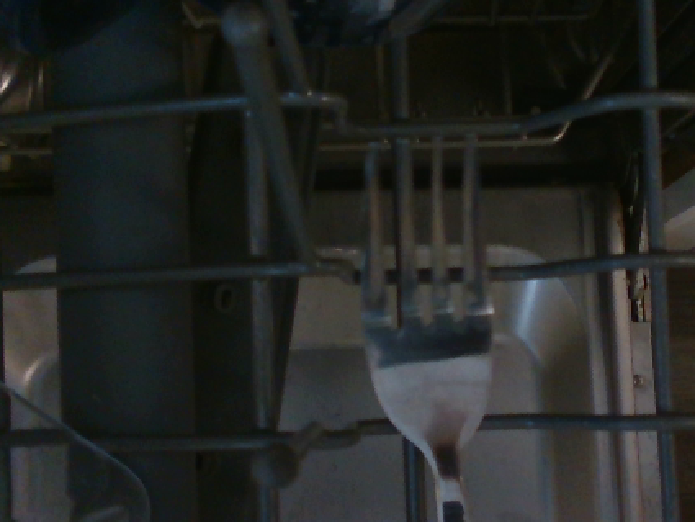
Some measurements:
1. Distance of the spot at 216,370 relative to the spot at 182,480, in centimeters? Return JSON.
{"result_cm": 3.1}
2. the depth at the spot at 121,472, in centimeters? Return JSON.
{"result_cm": 18.9}
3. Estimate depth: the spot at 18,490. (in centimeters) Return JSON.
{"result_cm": 18.7}
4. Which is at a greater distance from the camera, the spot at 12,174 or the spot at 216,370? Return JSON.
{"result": "spot at 12,174"}
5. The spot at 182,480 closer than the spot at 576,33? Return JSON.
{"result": true}
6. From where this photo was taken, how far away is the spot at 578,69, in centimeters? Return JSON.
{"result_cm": 57.5}
